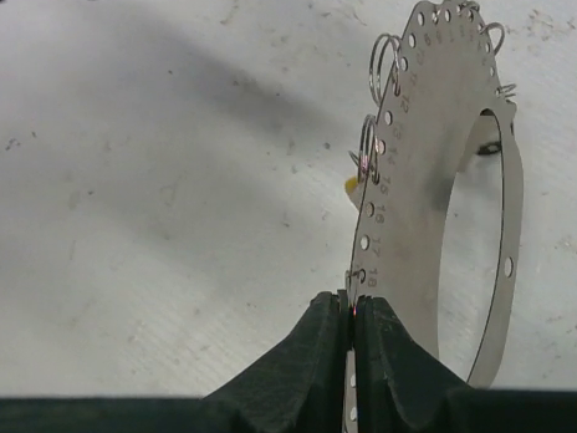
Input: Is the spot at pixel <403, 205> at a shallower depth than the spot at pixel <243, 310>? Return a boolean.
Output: True
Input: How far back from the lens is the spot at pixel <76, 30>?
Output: 14.7 in.
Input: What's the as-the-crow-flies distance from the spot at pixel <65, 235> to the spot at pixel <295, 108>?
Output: 6.0 in.
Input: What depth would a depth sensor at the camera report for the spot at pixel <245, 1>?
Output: 13.7 in.
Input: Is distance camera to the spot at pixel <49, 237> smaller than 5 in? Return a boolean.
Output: False
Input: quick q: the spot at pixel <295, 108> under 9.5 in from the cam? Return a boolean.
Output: False
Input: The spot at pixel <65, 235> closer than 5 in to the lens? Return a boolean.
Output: False
